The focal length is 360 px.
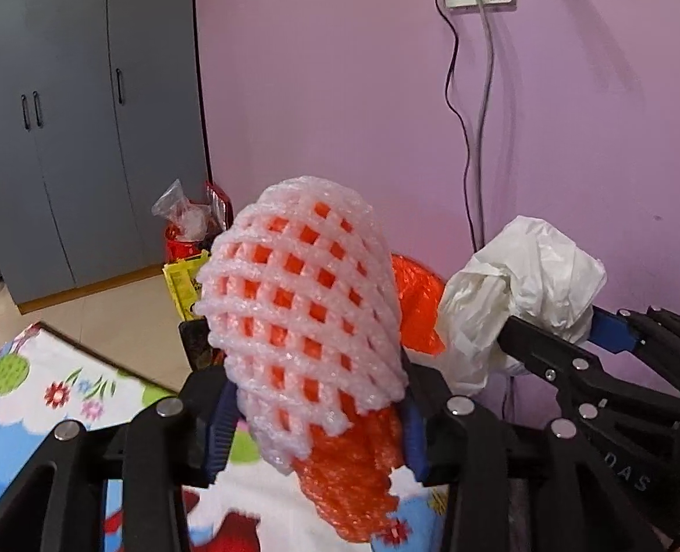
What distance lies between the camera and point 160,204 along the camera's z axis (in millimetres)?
1400

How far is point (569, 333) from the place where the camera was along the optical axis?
0.498 ft

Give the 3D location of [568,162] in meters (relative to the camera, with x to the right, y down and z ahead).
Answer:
(0.202, -0.094, 0.255)

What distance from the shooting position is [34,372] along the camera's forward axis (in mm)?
318

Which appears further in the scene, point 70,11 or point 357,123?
point 70,11

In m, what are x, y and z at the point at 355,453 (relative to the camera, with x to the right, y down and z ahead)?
(0.005, 0.051, 0.094)

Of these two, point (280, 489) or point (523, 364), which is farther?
point (280, 489)

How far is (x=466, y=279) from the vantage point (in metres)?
0.160

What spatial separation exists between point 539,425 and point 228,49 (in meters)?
1.215

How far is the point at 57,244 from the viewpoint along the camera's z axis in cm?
130.8

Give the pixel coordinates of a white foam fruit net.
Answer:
(305,309)

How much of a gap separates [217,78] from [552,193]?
48.69 inches

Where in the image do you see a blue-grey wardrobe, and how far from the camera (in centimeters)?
(82, 100), 110.5 centimeters

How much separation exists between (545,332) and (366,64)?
0.442 metres

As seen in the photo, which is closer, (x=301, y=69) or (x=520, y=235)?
(x=520, y=235)

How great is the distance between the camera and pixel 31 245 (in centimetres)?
122.5

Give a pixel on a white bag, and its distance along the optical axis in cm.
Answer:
(519, 287), 14.5 cm

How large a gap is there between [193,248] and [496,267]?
4.574 feet

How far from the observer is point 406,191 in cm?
46.1

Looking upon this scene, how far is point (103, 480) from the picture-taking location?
64mm
